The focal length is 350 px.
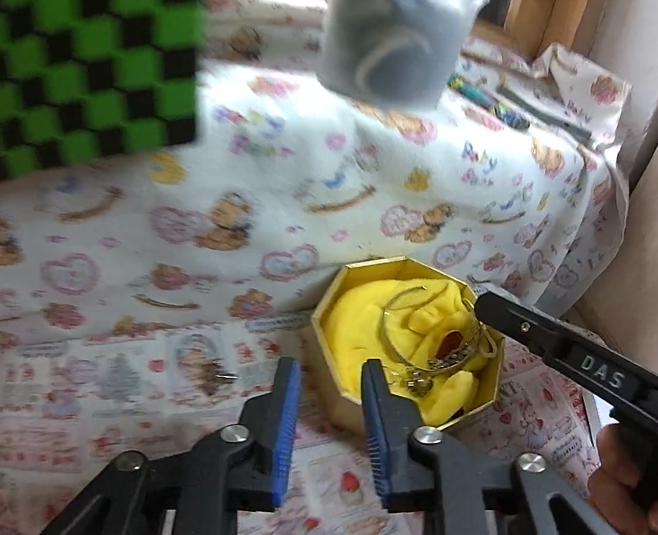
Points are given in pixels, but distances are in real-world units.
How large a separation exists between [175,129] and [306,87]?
0.266 feet

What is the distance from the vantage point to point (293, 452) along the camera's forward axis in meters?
0.173

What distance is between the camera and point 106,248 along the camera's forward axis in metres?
0.154

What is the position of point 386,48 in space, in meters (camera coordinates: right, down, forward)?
(0.028, -0.108, 0.146)

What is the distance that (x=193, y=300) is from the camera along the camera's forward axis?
206 mm

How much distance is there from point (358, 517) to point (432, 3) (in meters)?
0.262

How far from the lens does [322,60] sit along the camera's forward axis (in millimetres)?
173

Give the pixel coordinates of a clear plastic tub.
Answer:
(401, 13)

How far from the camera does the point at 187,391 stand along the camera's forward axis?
18.7 cm

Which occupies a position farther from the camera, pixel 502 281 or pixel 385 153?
pixel 502 281

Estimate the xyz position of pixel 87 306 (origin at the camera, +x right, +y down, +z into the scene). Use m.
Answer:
(-0.149, 0.023, 0.176)

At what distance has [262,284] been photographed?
0.213 m

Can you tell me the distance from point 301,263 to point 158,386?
0.116 metres

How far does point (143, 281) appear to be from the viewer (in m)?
0.181

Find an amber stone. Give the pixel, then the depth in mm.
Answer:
(448, 347), 209 mm

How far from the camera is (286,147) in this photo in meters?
0.150

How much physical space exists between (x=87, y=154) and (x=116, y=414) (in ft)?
0.485

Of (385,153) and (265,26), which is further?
(265,26)

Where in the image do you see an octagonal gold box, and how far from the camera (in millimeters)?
(349, 399), 163 millimeters

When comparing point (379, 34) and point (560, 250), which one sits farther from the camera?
point (560, 250)
